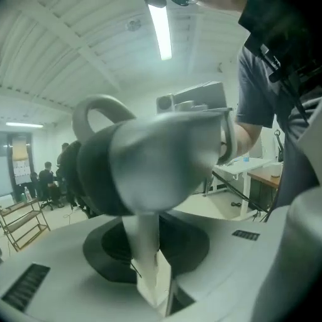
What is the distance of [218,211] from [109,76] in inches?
125.95

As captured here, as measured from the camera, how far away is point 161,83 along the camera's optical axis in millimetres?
1864

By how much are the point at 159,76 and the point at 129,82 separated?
0.79 meters

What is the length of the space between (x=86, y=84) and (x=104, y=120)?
1.03m

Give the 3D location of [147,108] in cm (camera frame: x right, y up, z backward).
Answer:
(-27.3, 117.8, -193.6)

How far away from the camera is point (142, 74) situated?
1737 millimetres

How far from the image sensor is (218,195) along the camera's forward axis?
5.996 ft

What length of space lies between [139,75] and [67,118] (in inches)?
111.35

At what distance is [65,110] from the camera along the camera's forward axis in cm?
176.2

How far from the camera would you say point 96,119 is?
204.6cm

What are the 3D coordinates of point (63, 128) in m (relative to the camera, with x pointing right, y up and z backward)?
(-3.374, 1.148, -2.153)

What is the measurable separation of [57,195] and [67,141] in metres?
1.79

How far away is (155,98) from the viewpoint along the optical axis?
1906 millimetres

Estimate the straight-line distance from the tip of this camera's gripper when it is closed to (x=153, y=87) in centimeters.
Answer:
250.1

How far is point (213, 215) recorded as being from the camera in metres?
1.30

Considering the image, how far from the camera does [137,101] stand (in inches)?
76.12

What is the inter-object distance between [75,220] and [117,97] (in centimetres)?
297.2

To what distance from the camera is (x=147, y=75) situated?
180.8 centimetres

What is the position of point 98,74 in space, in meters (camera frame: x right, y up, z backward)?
(-1.265, 1.897, -1.307)

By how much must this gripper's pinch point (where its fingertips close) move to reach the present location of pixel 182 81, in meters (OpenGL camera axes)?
(0.587, 1.883, -1.717)
